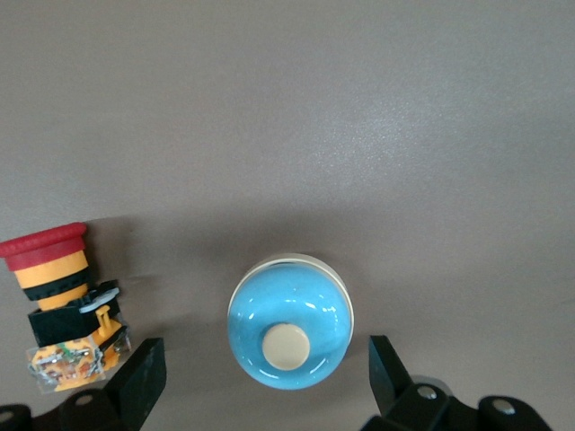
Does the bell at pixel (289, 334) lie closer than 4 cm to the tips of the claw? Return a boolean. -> True
